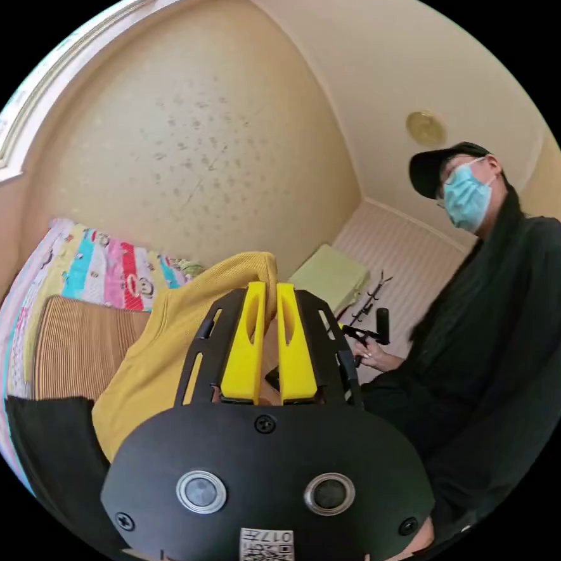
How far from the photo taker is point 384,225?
2.788 meters

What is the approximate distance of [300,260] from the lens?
8.904 feet

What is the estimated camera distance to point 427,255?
2.353 metres

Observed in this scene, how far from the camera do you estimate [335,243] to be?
307.0cm

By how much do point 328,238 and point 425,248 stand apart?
5.518ft

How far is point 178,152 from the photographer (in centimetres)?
98.5

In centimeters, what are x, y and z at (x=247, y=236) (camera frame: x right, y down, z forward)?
(-34.8, -46.7, 185.1)

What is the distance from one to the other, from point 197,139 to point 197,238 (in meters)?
0.845

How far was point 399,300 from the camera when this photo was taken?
2.357m

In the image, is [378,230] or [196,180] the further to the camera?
[378,230]

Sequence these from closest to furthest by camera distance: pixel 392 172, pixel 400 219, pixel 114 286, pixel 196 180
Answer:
pixel 114 286, pixel 196 180, pixel 392 172, pixel 400 219

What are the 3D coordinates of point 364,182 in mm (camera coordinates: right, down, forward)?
(1423, -1641, 2573)

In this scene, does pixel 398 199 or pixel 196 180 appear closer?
pixel 196 180

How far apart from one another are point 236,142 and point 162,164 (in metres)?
0.631

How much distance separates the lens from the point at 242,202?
1594 millimetres

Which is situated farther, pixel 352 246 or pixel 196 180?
pixel 352 246

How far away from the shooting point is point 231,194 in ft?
4.847

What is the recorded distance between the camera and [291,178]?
1790mm

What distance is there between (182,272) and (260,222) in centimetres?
97.0

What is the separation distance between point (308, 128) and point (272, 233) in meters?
1.280

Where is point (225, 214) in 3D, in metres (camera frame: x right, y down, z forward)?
(-0.501, -0.615, 1.552)

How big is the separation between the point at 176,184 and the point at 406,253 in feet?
10.490

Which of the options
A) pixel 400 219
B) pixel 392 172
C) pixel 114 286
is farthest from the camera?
pixel 400 219
